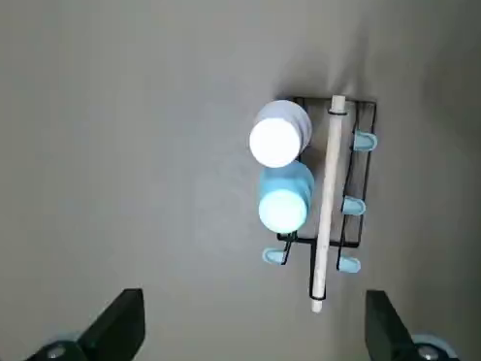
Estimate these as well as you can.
How far would the fingers have to move in a straight line to touch the blue cup at pixel <283, 205>? Report lengths in inches.
Approximately 10.7 inches.
Q: in the tool frame, how should the end effector translate to align with the white cup at pixel <279, 139>? Report lengths in inches.
Right by 0.3 inches, up by 2.2 inches.
Distance from the jaw tips to the white cup at pixel <279, 139> along the approach axis? Report lengths in inches.
Approximately 10.5 inches.
